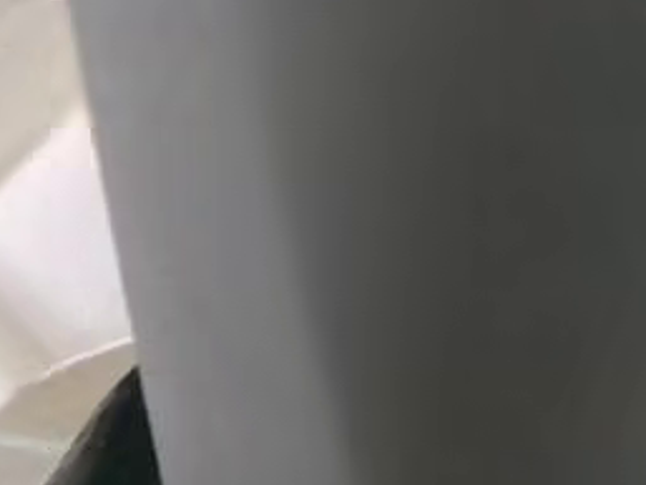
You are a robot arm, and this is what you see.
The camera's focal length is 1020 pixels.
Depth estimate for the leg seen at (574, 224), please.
Approximately 1.9 in.
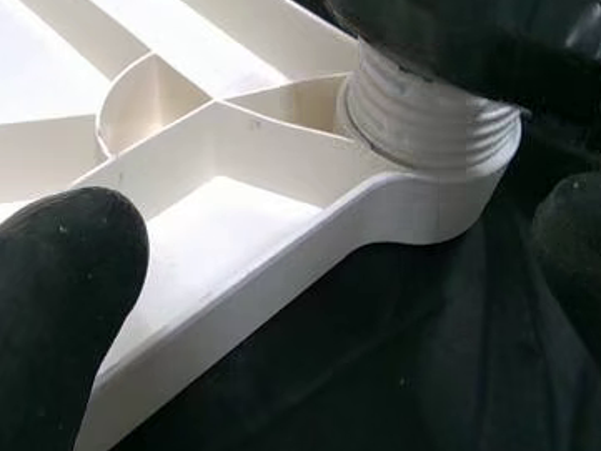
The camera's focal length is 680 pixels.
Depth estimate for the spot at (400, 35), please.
Approximately 5.6 in.
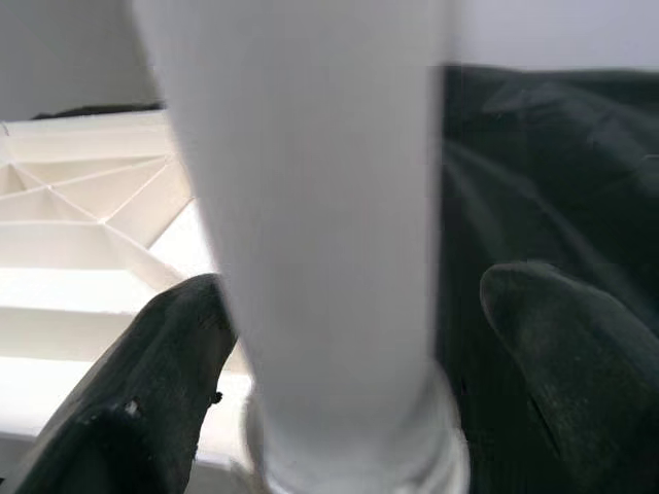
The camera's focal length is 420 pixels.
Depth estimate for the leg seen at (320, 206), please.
Approximately 2.2 in.
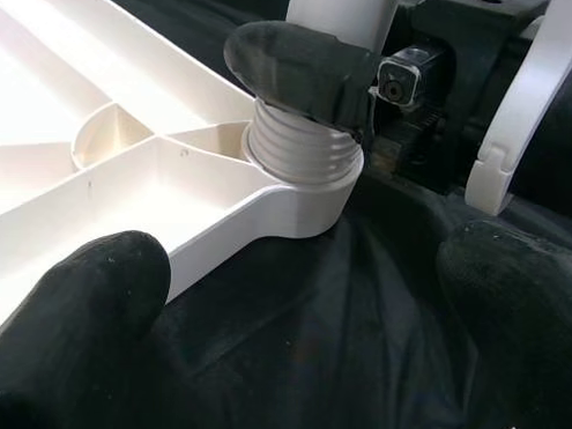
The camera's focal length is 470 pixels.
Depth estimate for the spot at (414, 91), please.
Approximately 4.8 in.
